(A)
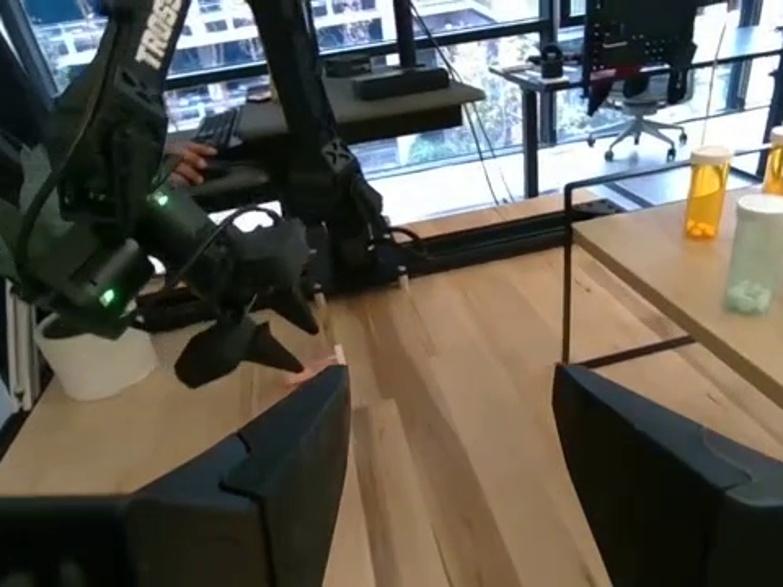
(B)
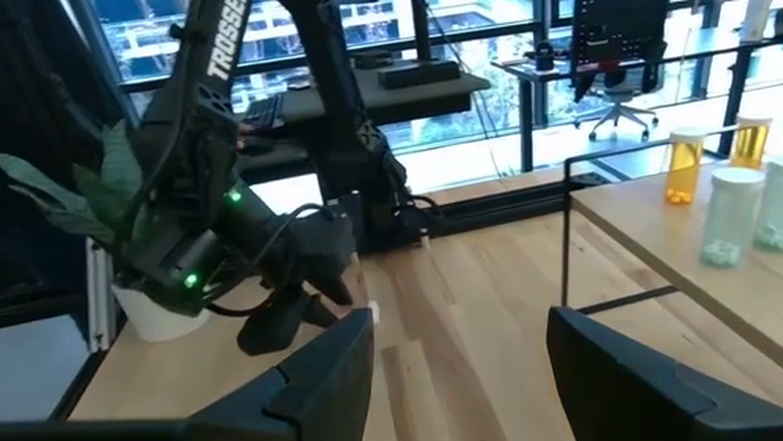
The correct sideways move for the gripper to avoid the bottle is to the left.
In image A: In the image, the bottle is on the right.
